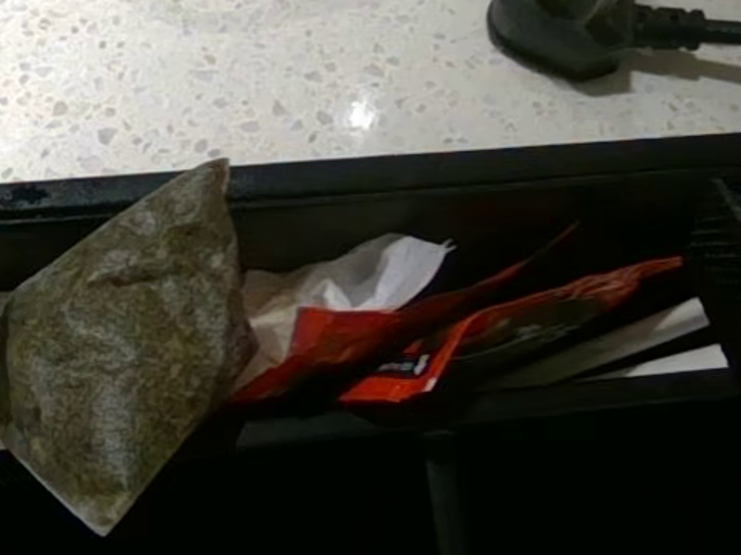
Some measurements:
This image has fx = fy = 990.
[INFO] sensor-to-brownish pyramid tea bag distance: 0.127 m
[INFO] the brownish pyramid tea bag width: 0.030 m
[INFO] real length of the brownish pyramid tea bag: 0.042 m
